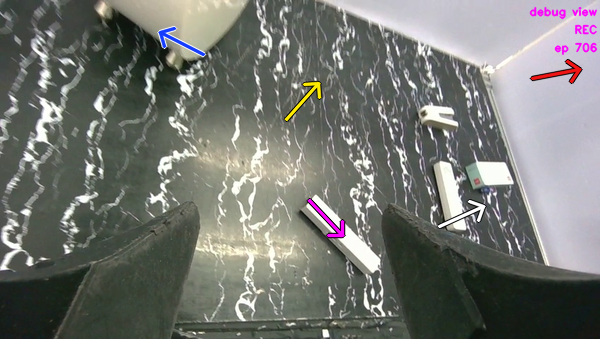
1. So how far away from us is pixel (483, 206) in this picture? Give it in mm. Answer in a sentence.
The range from the camera to pixel (483, 206) is 701 mm.
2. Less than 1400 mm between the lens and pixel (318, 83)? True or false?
True
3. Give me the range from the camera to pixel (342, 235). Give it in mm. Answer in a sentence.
Looking through the camera, pixel (342, 235) is about 483 mm away.
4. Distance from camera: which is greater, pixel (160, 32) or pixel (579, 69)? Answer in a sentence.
Comparing pixel (160, 32) with pixel (579, 69), the object at greater depth is pixel (579, 69).
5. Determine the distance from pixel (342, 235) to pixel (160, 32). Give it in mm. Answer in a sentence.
Taking depth into account, pixel (342, 235) and pixel (160, 32) are 391 mm apart.
